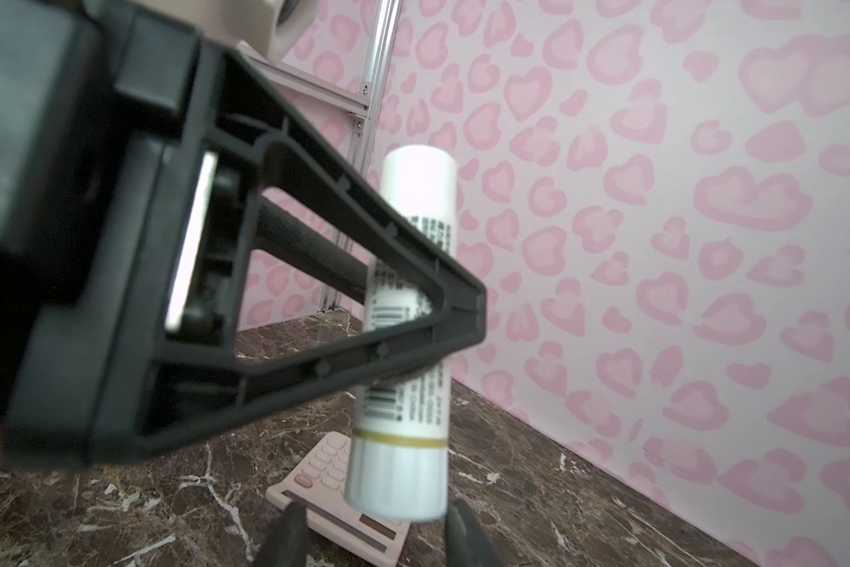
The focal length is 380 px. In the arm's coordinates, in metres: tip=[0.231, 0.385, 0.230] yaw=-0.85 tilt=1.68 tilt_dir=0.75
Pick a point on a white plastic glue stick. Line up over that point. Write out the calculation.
White plastic glue stick: pixel (412, 200)
Where the gripper would land: (370, 494)
Error right in the image ≈ -0.001 m
Error up in the image ≈ 0.032 m
Image right, in the arm's axes = (cos(yaw), sin(yaw)) = (cos(-0.85), sin(-0.85)) = (0.660, -0.751)
Image up, in the arm's axes = (-sin(yaw), cos(yaw)) = (0.751, 0.660)
Move = error right · image right + error up · image up = -0.001 · (0.660, -0.751) + 0.032 · (0.751, 0.660) = (0.023, 0.022) m
Target = tip + move = (0.231, 0.385) + (0.023, 0.022) = (0.254, 0.407) m
Length of the move = √(0.023² + 0.022²) = 0.032 m
Lined up already (within 0.02 m)? 0.032 ≥ 0.02, so no
